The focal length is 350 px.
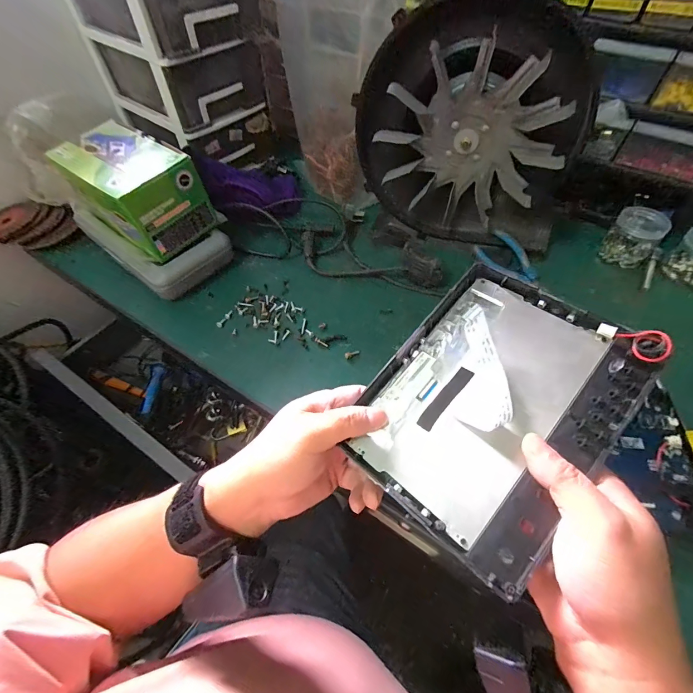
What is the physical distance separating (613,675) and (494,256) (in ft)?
1.556

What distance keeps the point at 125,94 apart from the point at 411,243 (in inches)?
21.93

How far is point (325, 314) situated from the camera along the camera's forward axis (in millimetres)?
471

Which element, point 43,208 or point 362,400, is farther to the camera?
point 43,208

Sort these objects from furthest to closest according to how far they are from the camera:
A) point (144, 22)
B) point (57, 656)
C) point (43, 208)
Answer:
point (43, 208)
point (144, 22)
point (57, 656)

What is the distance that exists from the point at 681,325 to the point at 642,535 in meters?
0.436

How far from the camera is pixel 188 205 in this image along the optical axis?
1.491 feet

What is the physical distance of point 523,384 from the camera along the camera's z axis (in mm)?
244

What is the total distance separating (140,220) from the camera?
416 mm

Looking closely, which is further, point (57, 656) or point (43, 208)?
point (43, 208)

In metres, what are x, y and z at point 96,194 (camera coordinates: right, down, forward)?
(-0.310, -0.188, 0.437)

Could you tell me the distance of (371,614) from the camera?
515 mm

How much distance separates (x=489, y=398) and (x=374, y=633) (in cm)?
46.2

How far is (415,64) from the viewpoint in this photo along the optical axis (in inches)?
15.93

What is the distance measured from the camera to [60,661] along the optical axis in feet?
0.684

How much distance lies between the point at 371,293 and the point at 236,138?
15.35 inches

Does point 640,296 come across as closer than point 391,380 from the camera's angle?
No

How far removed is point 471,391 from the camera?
0.811ft

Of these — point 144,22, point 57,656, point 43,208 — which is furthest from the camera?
point 43,208

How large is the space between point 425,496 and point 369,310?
11.21 inches

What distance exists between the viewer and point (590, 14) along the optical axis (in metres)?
0.434

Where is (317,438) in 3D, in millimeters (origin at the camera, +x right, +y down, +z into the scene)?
(-19, 60, 230)

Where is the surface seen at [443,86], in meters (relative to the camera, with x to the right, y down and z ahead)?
(0.109, -0.295, 0.400)
